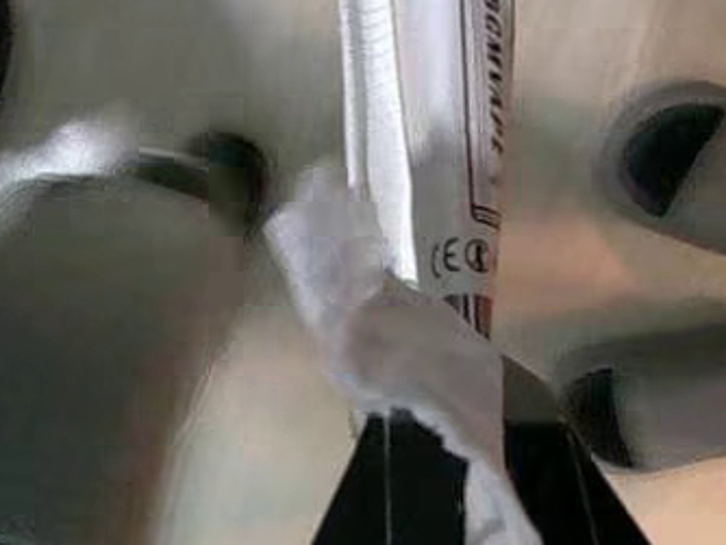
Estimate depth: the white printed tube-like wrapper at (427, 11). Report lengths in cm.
About 12.2 centimeters.
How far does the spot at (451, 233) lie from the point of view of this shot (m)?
About 0.114 meters.
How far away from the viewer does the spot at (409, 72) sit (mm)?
About 121 millimeters.
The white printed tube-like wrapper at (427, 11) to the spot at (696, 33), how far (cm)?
About 53.0 centimeters.
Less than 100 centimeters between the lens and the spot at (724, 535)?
Yes.
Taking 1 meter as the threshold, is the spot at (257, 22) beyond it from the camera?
No.
